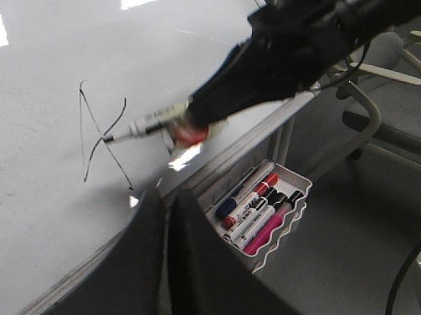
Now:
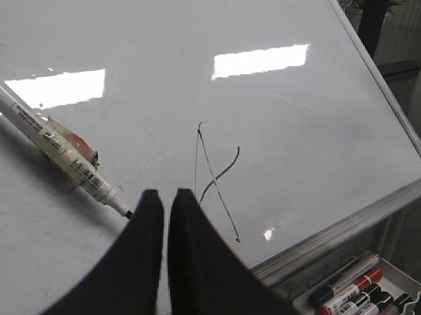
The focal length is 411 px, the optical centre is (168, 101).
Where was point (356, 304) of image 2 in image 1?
[256, 209]
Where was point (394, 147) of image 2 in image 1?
hidden
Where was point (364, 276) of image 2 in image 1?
[262, 182]
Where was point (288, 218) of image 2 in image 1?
[179, 156]
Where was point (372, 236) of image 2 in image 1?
[267, 146]
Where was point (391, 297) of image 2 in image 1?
[285, 196]
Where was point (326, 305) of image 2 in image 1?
[230, 215]
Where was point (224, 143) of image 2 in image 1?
[109, 97]
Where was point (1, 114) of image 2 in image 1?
out of view
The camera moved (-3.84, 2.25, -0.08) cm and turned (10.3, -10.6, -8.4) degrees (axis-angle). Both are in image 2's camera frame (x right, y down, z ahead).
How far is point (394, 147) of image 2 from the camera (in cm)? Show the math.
In image 1: hidden, so can't triangulate
Estimated depth ≈ 51.2 cm
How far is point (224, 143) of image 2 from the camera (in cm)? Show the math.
In image 1: (109, 97)
Lens distortion: small
With the camera's turn undone = (109, 97) rotated by (-10.3, 10.6, 8.4) degrees = (181, 168)
Shift in x = 181 − 224 = -43 px
Pixels from centre = 181 − 168 = 13 px
Depth = (focal length × move right − pixels from centre × move ahead) ÷ shift = (411 × (-3.84) − 13 × (-0.08)) ÷ (-43) = (-1578.24 − (-1.04)) ÷ (-43) = -1577.2 ÷ (-43) = 36.7 cm
